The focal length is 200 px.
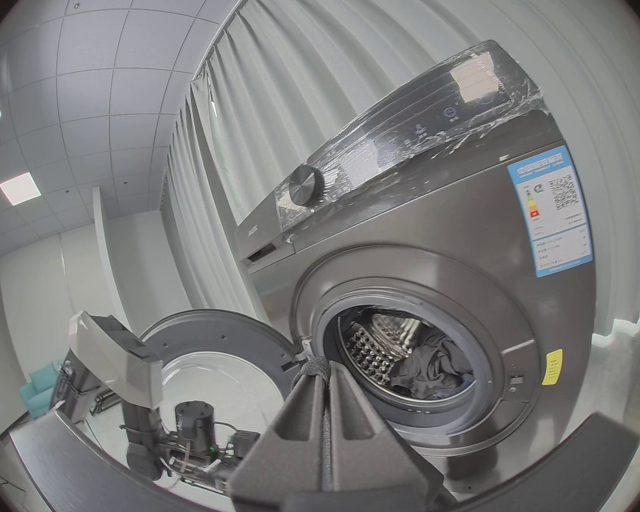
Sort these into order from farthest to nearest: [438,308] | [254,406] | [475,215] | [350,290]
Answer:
[254,406]
[350,290]
[438,308]
[475,215]

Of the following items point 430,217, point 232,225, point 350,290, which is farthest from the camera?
point 232,225

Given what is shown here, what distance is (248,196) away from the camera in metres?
1.310

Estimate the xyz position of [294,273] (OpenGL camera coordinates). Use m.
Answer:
(-0.046, -0.032, -0.357)

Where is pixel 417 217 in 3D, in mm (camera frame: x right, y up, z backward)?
(104, 42, -195)

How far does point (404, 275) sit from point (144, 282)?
4.392 meters

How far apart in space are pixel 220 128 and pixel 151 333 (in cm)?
162.3

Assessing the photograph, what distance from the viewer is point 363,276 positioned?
276 mm

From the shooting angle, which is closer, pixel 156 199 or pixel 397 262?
pixel 397 262

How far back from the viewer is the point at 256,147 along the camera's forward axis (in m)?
1.136

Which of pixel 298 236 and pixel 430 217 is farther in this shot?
pixel 298 236

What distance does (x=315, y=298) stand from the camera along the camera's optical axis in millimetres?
357

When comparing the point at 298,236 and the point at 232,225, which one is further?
the point at 232,225

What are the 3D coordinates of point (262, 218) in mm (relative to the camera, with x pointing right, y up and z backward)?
(-112, 74, -375)

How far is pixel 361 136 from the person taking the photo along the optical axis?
0.208 m

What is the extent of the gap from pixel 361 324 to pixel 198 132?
6.672ft

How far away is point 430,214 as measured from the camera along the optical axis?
0.185m

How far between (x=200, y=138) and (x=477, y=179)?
2071mm

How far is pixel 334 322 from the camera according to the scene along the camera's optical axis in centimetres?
38.9

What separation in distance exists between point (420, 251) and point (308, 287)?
0.213m

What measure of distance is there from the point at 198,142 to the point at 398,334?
2.077m

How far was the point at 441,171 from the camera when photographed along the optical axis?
0.164 meters

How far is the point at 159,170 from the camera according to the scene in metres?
2.533
